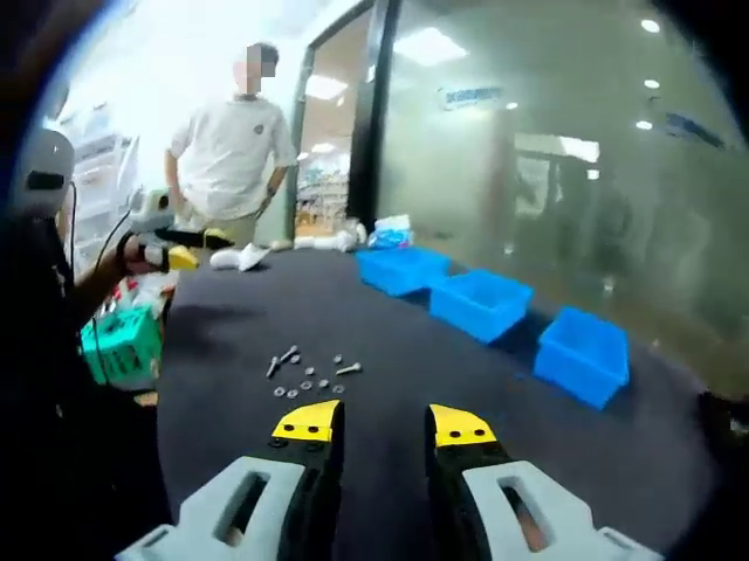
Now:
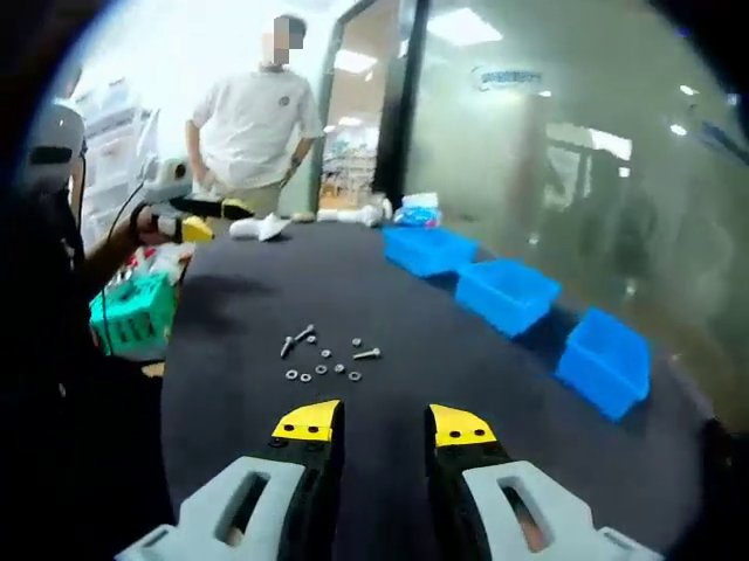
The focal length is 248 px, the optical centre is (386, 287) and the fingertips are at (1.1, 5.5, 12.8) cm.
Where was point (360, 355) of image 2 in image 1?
[342, 371]
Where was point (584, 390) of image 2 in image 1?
[565, 385]
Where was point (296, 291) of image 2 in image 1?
[280, 315]
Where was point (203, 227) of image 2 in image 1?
[187, 256]
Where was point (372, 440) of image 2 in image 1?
[372, 443]
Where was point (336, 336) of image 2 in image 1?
[318, 354]
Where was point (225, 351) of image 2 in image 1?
[215, 374]
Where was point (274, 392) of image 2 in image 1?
[263, 409]
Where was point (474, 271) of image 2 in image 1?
[447, 285]
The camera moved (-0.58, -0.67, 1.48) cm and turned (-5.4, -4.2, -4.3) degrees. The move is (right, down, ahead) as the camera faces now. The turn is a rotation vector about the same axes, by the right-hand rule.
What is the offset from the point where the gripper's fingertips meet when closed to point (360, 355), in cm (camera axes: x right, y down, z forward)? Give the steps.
In image 1: (342, 371)
Lens distortion: too large to triangulate
Depth ~ 22.5 cm
Right of the camera ~ -2.4 cm
Down from the camera ~ 6.4 cm
Offset = (right, down, depth) - fingertips = (-2.4, 6.4, 22.5) - (1.1, 5.5, 12.8) = (-3.5, 0.9, 9.7) cm
Is that point where the fingertips would close? no
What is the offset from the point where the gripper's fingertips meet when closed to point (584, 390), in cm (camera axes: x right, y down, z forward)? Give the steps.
In image 1: (565, 385)
Lens distortion: too large to triangulate
Depth ~ 18.8 cm
Right of the camera ~ 21.6 cm
Down from the camera ~ 11.3 cm
Offset = (right, down, depth) - fingertips = (21.6, 11.3, 18.8) - (1.1, 5.5, 12.8) = (20.5, 5.8, 6.0) cm
Is that point where the fingertips would close? no
